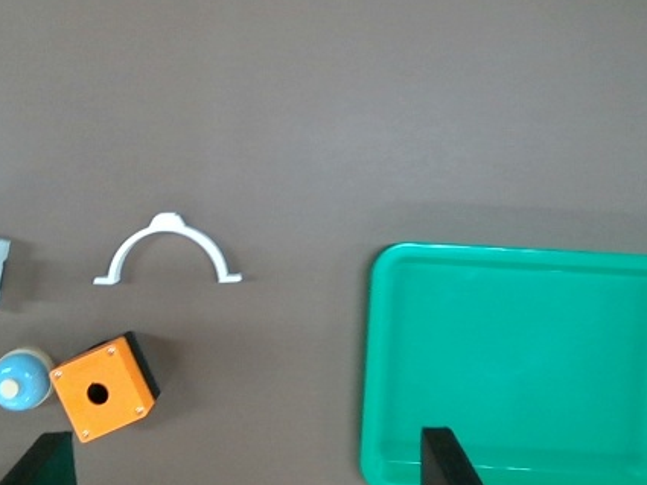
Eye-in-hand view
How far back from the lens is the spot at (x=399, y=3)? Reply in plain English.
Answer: Seen from the camera, the spot at (x=399, y=3) lies at a depth of 60.4 cm.
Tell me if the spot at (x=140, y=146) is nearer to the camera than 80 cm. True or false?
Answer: True
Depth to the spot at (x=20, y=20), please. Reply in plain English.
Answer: From where the picture was taken, the spot at (x=20, y=20) is about 58.9 cm away.
